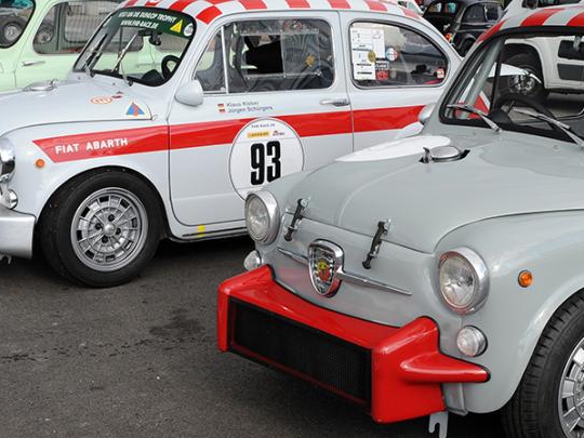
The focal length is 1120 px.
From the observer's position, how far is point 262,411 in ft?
15.7

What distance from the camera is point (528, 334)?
379 cm

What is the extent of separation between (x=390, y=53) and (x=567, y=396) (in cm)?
391

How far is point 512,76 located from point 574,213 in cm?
130

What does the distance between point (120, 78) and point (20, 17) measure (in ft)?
7.66

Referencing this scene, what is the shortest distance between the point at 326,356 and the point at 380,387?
1.02 ft

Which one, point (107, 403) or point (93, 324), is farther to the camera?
point (93, 324)

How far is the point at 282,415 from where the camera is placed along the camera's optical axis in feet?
15.6

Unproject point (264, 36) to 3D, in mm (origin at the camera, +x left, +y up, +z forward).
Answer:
(174, 1152, 7027)

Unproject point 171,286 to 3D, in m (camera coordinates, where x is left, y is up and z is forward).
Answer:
(0.70, -0.39, 6.66)

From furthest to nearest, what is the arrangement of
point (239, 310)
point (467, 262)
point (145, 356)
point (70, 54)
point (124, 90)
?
point (70, 54) > point (124, 90) > point (145, 356) > point (239, 310) > point (467, 262)

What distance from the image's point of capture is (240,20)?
6966mm

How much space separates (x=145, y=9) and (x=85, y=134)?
1306mm

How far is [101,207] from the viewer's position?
21.6 feet

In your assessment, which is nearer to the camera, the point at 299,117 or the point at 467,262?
the point at 467,262

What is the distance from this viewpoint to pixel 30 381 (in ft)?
17.1

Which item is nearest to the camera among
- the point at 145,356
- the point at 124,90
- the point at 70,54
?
the point at 145,356

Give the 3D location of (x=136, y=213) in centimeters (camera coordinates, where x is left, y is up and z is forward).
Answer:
(91, 4, 673)

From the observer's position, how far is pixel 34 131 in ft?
21.1

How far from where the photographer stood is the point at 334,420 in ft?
15.4

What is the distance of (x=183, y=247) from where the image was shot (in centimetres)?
752

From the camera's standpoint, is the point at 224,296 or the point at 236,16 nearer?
the point at 224,296

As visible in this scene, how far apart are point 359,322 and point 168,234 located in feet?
9.38
